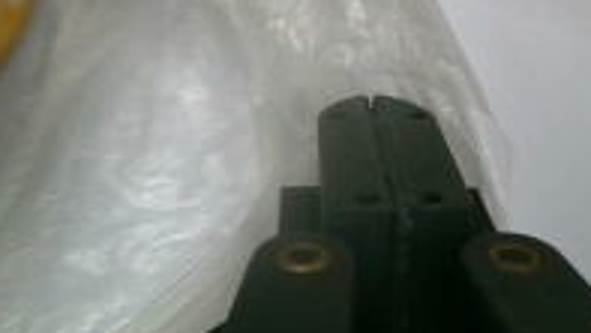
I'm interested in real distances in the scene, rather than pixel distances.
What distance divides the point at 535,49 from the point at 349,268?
0.253 feet

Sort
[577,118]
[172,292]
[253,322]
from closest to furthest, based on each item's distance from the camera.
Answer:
1. [253,322]
2. [172,292]
3. [577,118]

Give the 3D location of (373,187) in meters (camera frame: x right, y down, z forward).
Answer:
(0.010, 0.003, 0.083)

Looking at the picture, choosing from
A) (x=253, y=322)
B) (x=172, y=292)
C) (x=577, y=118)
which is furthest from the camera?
(x=577, y=118)

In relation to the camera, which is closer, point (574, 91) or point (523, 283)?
point (523, 283)

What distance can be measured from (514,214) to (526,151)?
0.52 inches

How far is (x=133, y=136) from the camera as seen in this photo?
0.119 meters

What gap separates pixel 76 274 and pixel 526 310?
7.3 centimetres

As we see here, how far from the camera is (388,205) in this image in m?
0.080

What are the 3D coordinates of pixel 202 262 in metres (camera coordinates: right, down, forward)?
(-0.013, 0.013, 0.091)

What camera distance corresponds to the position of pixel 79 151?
0.117 m

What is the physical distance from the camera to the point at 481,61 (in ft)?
0.394

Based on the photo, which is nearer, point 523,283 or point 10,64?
point 523,283

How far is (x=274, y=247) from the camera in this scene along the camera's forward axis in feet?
0.247

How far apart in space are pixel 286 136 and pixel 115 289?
0.125ft

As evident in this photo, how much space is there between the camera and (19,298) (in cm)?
10.7

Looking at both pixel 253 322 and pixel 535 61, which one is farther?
pixel 535 61

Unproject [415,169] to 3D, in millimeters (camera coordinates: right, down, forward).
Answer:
(16, 0, 86)

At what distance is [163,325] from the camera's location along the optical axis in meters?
0.097

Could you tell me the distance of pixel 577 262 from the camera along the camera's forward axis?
11.0 cm

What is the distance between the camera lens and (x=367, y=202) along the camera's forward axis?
0.272ft

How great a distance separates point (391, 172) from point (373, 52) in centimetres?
3.0

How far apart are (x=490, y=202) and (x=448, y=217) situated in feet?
0.086
